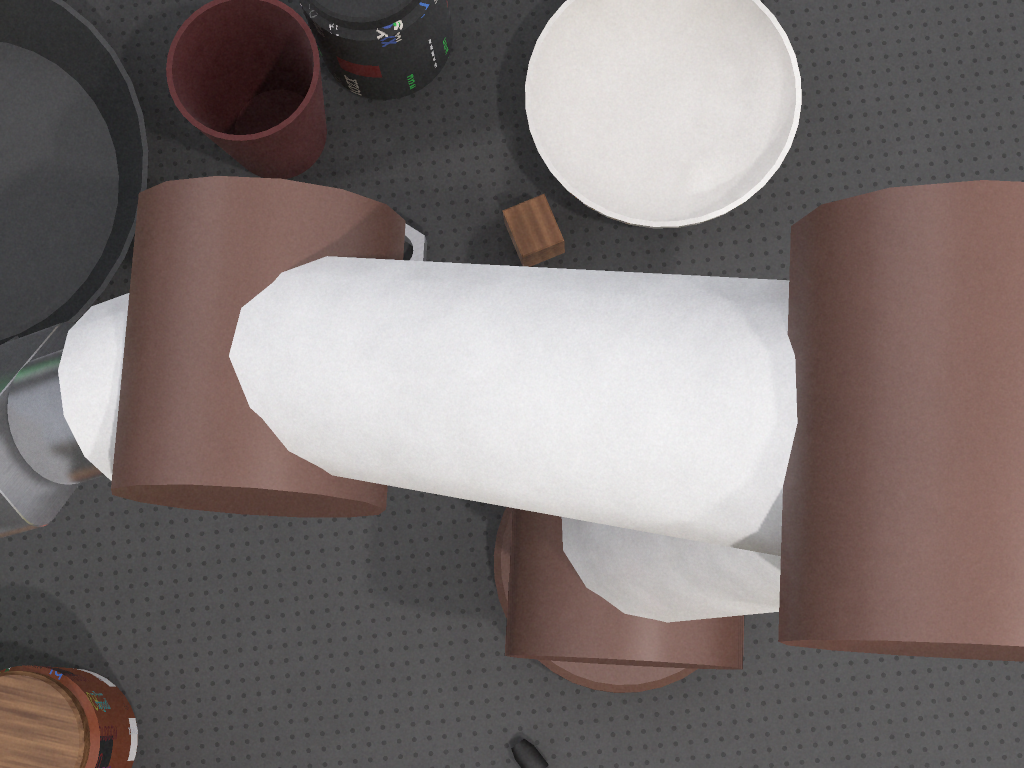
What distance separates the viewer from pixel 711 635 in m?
0.771

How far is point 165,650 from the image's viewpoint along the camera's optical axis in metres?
1.007

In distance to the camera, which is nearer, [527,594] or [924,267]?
[924,267]

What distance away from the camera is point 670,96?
1.046 meters

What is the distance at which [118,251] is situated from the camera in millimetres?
1008

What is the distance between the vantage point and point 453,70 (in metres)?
1.058

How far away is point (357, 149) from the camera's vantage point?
1.053 m

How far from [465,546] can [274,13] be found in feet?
1.007

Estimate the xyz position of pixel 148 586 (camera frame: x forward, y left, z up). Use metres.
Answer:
(1.013, 0.203, -0.113)

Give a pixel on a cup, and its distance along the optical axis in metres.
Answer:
(251, 84), 1.043 metres

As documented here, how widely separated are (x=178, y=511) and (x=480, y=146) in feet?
0.886

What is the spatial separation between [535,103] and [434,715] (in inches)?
13.53

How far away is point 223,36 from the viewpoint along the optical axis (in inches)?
38.71

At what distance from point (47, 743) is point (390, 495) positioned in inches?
9.11

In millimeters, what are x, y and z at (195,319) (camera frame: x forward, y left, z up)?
(659, 115, 23)

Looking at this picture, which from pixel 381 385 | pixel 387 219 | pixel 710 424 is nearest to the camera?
pixel 710 424

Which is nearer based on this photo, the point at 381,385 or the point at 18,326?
the point at 381,385

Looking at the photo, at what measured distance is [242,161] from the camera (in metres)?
1.007
